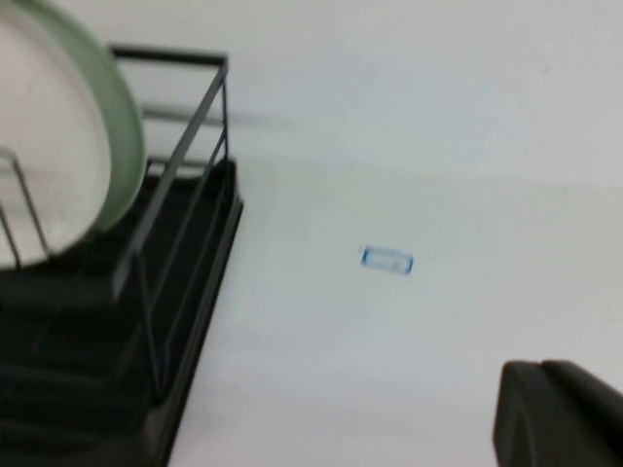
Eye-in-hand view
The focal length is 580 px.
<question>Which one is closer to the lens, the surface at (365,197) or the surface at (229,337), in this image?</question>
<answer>The surface at (229,337)</answer>
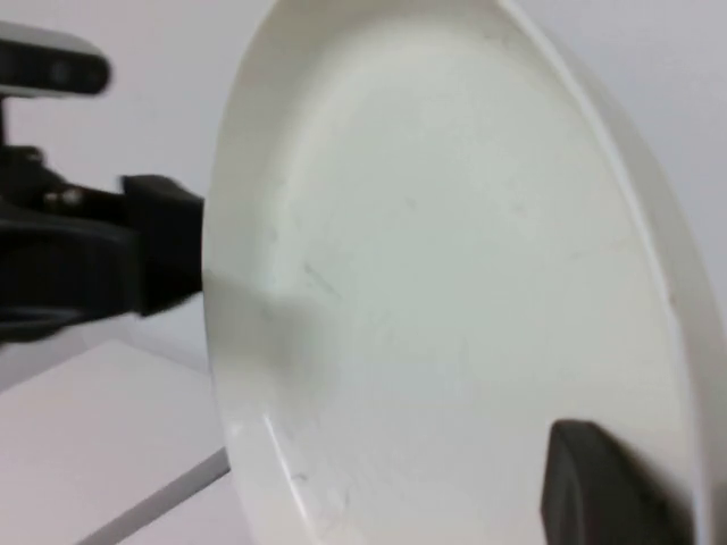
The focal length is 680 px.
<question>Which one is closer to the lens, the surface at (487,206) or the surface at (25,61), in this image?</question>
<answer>The surface at (487,206)</answer>
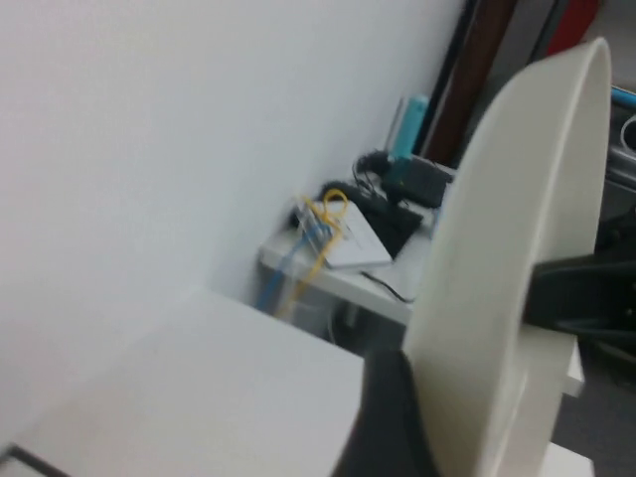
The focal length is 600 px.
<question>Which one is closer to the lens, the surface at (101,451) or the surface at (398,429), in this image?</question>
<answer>The surface at (398,429)</answer>
